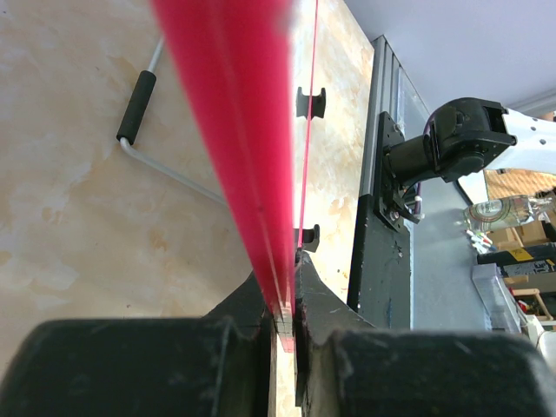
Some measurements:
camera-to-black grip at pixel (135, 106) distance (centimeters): 20.9
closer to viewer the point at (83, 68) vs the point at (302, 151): point at (83, 68)
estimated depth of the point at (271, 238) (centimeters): 6.6
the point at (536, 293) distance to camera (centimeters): 275.0
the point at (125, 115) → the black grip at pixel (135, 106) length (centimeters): 0.9
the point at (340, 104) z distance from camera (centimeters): 43.2
